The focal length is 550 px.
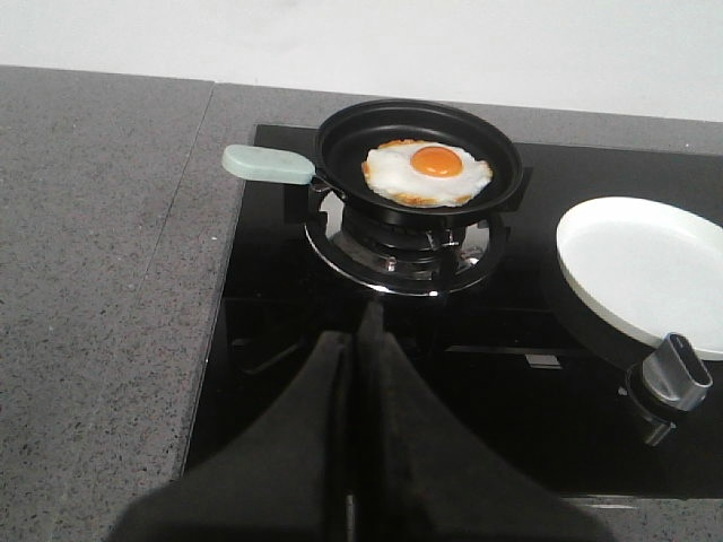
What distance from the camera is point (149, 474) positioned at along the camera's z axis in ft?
1.02

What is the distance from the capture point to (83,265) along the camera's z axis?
0.43 metres

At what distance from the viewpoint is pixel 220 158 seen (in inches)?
21.82

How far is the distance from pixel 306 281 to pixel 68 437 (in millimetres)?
186

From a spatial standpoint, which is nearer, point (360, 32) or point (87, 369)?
point (87, 369)

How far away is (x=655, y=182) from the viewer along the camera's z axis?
0.60m

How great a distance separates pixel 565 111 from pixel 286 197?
0.45 m

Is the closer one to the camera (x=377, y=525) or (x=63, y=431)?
(x=377, y=525)

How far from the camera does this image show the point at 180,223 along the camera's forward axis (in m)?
0.47

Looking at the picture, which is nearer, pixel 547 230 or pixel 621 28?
pixel 547 230

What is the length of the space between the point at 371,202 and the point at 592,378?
0.20 m

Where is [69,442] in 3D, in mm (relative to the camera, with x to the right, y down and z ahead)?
(-169, 113, 322)

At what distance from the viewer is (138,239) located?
1.489ft

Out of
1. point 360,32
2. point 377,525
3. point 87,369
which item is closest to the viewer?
point 377,525

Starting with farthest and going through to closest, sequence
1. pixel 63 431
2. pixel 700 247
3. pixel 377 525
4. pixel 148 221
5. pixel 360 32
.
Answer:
1. pixel 360 32
2. pixel 700 247
3. pixel 148 221
4. pixel 63 431
5. pixel 377 525

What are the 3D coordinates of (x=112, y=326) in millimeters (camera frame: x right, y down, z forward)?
(-173, 56, 386)

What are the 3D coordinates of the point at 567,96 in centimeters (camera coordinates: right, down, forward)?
(26.3, -19.1, 71.4)

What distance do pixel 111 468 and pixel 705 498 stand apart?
0.35 meters

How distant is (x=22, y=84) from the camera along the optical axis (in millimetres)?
626

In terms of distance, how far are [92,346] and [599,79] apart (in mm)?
642

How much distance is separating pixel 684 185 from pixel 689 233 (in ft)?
0.36

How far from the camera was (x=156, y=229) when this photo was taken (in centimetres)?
46.5

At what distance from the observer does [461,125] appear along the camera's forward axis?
1.591ft
